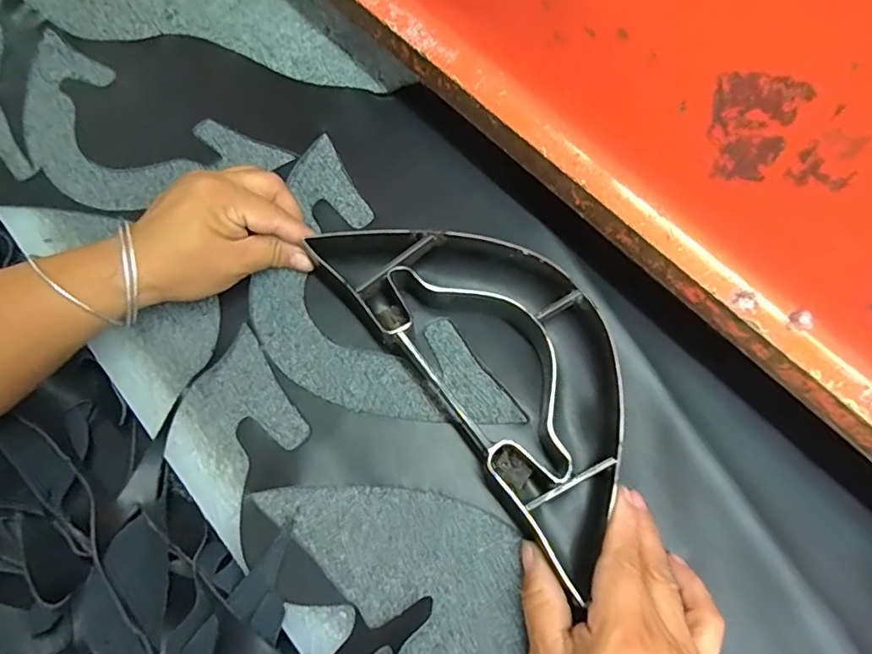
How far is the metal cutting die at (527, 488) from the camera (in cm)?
32.8
